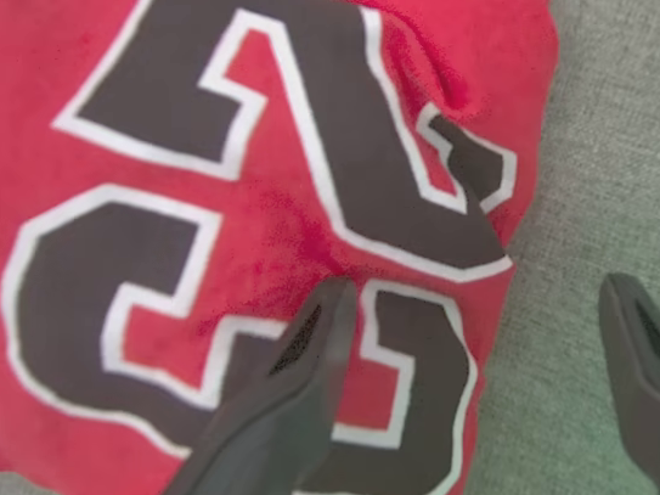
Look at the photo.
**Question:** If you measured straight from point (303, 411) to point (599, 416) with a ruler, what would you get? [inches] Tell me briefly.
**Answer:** Straight-line distance, point (303, 411) to point (599, 416): 2.8 in.

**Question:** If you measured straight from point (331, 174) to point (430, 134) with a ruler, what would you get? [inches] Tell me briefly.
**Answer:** Straight-line distance, point (331, 174) to point (430, 134): 0.8 in.

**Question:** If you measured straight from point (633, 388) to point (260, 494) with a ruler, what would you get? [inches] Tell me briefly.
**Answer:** Straight-line distance, point (633, 388) to point (260, 494): 1.9 in.

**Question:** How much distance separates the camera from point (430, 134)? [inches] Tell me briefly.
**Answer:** Seen from the camera, point (430, 134) lies at a depth of 3.9 in.

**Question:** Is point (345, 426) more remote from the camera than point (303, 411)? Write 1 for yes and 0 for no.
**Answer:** 1

